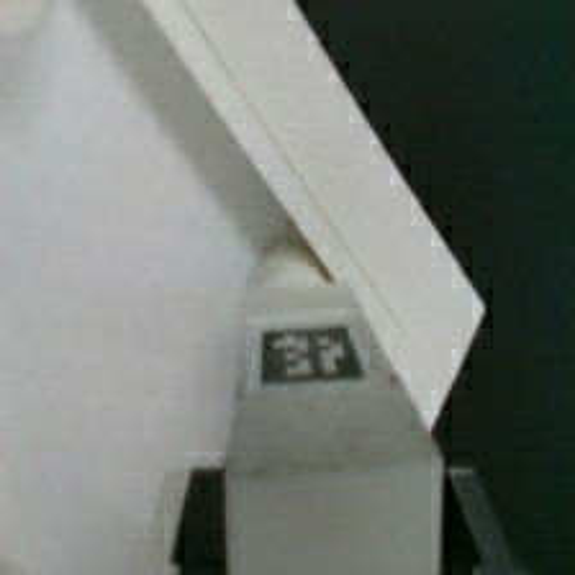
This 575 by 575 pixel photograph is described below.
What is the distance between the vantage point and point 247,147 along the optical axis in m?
0.12

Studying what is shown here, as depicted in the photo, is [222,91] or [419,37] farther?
[419,37]

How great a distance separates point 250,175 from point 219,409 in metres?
0.05

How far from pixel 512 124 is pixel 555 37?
0.079 feet

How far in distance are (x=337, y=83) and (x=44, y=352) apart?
0.11 meters

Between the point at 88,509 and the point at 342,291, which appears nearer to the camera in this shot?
the point at 342,291

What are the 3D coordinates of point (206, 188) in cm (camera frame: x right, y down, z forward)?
(-3.0, -1.9, 14.2)

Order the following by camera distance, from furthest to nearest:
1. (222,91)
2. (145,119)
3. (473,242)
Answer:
(473,242) > (145,119) > (222,91)

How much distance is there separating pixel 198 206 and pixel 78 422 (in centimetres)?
6.2

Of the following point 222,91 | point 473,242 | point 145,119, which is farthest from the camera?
point 473,242

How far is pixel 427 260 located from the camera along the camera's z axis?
12.9 centimetres

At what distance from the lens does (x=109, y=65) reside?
0.440 feet

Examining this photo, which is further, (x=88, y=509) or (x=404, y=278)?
(x=88, y=509)

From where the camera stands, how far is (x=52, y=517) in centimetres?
15.0

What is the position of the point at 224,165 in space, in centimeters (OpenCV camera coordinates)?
(-2.4, -2.3, 14.2)

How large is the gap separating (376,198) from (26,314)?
4.74 inches

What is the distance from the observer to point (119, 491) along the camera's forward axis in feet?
0.50

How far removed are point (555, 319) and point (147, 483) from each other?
6.55 inches

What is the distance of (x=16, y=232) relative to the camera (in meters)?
0.14

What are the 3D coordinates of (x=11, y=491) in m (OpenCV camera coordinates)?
(-0.102, 0.043, 0.148)

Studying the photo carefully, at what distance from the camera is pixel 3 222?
13.6 cm

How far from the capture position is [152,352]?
0.483 ft

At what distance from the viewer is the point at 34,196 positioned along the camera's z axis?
0.14 metres
